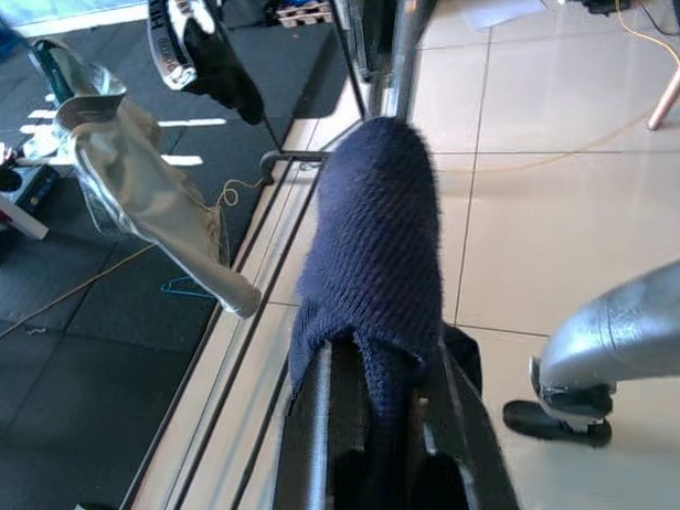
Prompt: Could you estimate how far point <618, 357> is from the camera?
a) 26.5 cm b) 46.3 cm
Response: b

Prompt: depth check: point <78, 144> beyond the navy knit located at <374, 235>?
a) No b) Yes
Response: b

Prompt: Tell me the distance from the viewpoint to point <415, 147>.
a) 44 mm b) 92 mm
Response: b

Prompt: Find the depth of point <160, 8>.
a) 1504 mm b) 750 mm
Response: b

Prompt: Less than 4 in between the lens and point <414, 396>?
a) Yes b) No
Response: a

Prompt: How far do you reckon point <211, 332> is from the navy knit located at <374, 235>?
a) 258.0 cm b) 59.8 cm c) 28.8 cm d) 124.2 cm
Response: d

